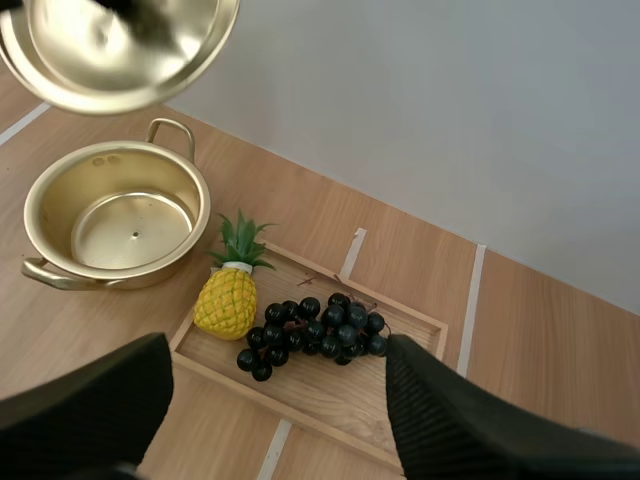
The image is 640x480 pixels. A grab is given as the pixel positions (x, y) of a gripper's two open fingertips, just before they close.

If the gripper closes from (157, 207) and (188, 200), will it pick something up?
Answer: No

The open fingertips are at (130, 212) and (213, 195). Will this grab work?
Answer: Yes

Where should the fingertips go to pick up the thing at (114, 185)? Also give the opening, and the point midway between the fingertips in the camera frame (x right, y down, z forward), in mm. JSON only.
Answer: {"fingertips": [[133, 230], [212, 206]], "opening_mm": 90, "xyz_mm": [-170, -30, 444]}

